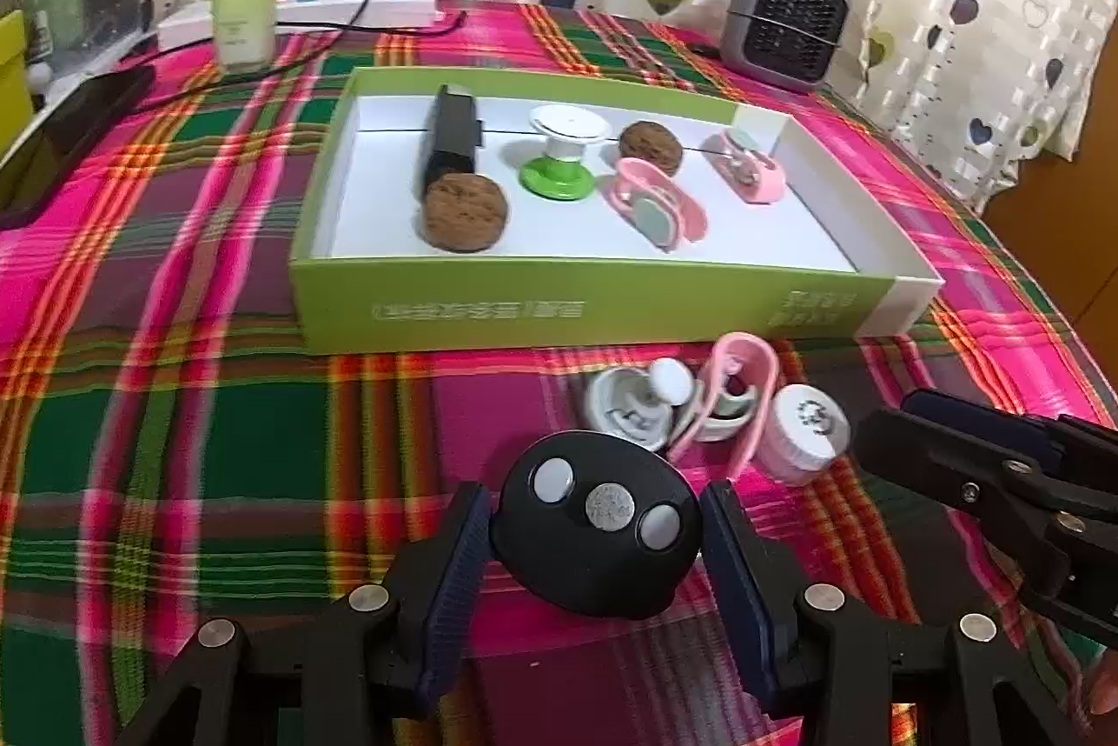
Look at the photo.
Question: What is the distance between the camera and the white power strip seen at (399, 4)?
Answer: 0.341 m

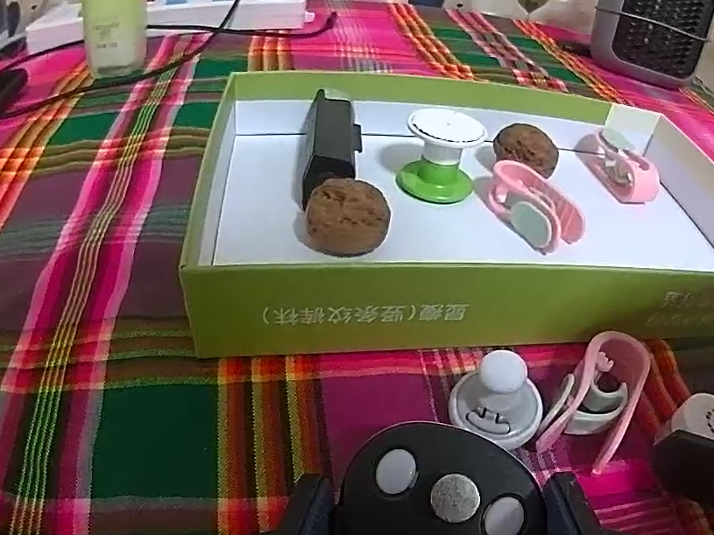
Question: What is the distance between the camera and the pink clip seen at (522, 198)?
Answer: 0.217 m

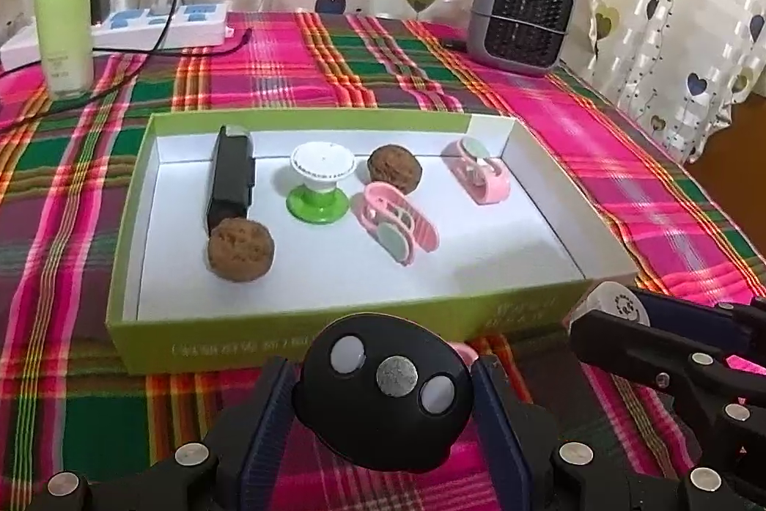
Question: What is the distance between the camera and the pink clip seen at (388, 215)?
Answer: 0.226 m

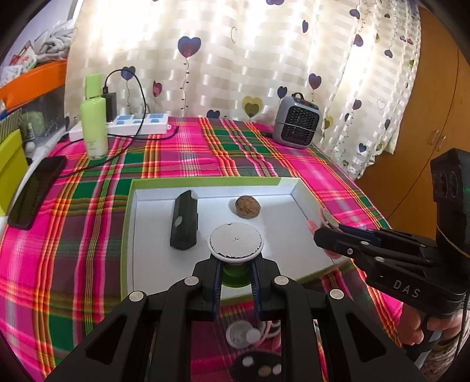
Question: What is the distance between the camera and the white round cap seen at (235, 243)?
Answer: 0.103 m

